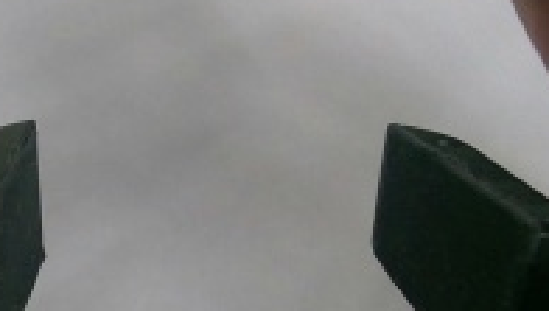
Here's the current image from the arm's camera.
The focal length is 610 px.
Between the point at (385, 57) and the point at (219, 88), how far is it?
A. 427 mm B. 211 mm C. 104 mm
C.
the depth at the point at (245, 43)?
A. 250 mm B. 357 mm
A.
How far would I have to move to get from the point at (149, 306) to the point at (245, 43) in a straight line?
A. 58 mm B. 121 mm C. 252 mm
B.
Which is further off, the point at (219, 88) or the point at (149, 306)?
A. the point at (219, 88) B. the point at (149, 306)
A.
Of the point at (477, 228) and the point at (315, 99), which one is farther from the camera?
A. the point at (477, 228) B. the point at (315, 99)
B.
I need to know which of the point at (107, 228) and the point at (385, 57) is farther from the camera.
A. the point at (107, 228) B. the point at (385, 57)
B.
